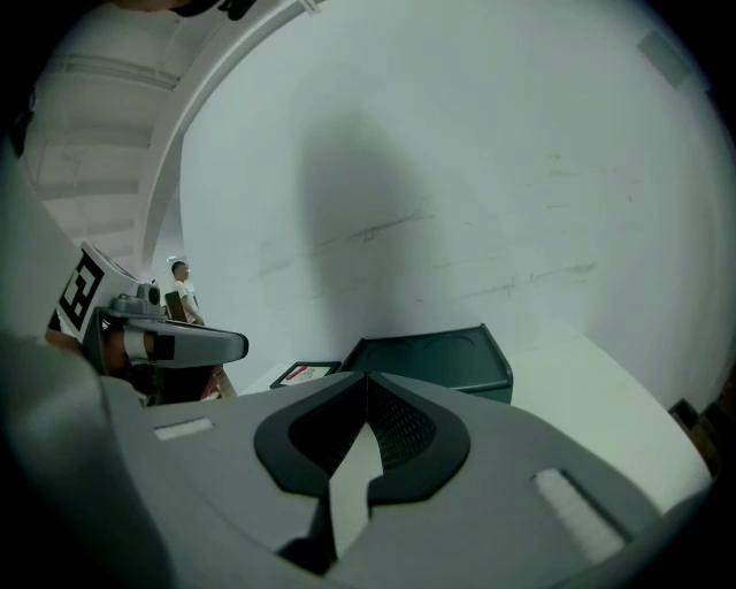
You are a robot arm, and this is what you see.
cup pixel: not found
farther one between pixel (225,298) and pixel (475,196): pixel (225,298)
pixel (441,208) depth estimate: 10 inches
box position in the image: (444,354)
